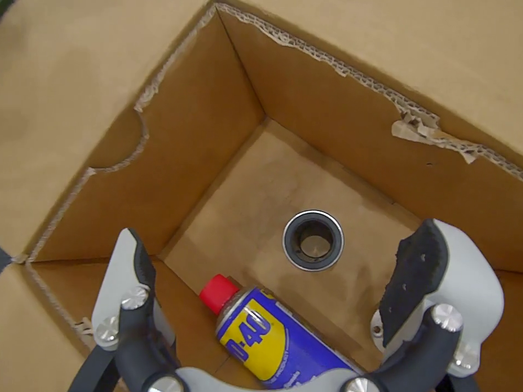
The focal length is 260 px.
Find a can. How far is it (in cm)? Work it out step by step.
Pixel: (256, 329)
Edges: (245, 366), (292, 313)
Span in the image = √((292 - 245)² + (366 - 313)²) = 71 px
Physical span ≈ 6.1 cm
Distance = focal length × physical span / span in the image = 260 × 6.1 / 71 = 22.3 cm
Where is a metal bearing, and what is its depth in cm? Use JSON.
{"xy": [313, 238], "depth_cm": 28.6}
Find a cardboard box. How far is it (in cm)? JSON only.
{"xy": [386, 82], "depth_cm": 13.5}
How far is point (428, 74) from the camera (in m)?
0.127
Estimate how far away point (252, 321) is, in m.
0.229
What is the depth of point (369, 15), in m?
0.136
